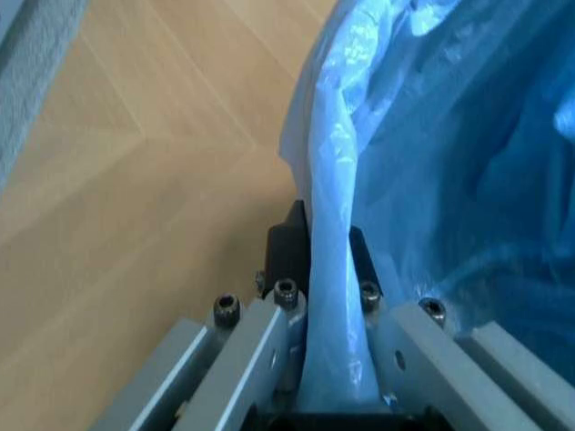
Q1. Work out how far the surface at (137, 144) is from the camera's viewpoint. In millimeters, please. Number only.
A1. 520

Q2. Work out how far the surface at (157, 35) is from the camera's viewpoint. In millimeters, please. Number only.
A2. 622

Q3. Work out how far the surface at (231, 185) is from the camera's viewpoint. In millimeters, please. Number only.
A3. 501

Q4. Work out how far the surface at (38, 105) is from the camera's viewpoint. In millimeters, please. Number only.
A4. 531

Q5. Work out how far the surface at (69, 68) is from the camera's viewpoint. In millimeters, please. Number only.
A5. 572

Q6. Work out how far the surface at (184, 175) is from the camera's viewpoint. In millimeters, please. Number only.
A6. 503

